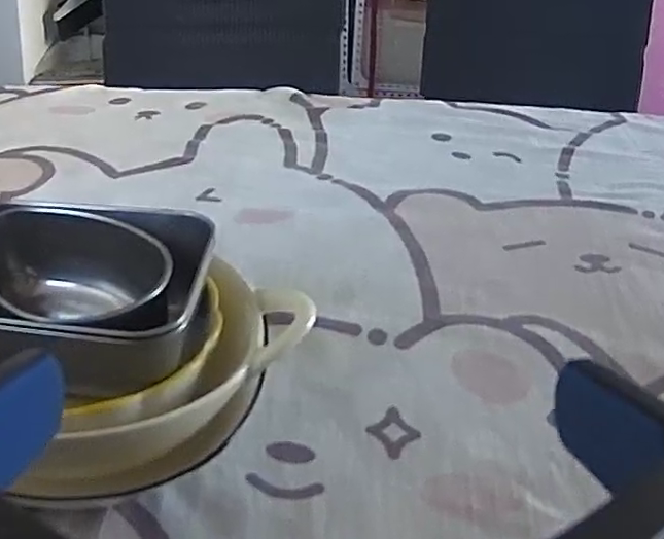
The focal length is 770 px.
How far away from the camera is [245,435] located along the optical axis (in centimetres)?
39.2

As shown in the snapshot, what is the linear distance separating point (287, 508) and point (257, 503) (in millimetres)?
14

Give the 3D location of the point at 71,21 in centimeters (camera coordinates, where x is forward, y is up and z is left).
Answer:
(248.2, 86.0, 91.6)

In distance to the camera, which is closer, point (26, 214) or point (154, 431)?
point (154, 431)

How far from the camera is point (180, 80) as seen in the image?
1213mm

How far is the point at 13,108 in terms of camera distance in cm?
78.5

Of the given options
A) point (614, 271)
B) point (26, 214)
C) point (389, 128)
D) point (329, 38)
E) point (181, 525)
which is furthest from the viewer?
point (329, 38)

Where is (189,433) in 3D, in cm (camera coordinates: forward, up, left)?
(32.5, -7.2, 6.1)

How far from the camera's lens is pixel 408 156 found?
0.713 meters

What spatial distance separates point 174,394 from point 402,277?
9.64 inches

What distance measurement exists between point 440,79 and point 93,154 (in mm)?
761

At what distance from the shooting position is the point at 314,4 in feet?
3.837

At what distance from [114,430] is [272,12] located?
3.247 ft

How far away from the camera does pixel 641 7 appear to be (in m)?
1.157

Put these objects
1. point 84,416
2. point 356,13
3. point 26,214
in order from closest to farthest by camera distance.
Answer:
point 84,416
point 26,214
point 356,13

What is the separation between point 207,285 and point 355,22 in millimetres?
2018

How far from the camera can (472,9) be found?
3.979 ft

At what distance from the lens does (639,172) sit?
2.297 ft

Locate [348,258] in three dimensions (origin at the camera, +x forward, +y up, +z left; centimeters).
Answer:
(55.3, 0.8, -1.2)

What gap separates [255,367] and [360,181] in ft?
1.106

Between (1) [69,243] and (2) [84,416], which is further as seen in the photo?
(1) [69,243]

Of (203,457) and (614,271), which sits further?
(614,271)

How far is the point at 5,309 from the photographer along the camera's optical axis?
0.315m
